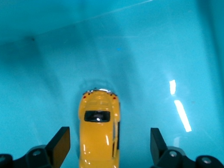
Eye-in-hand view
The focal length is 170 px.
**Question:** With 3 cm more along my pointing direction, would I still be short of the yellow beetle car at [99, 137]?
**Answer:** no

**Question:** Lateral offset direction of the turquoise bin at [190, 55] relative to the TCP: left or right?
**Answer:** From what I can see, right.

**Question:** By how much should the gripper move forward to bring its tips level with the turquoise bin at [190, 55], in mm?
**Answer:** Close to 37 mm.

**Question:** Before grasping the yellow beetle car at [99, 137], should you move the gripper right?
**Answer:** no

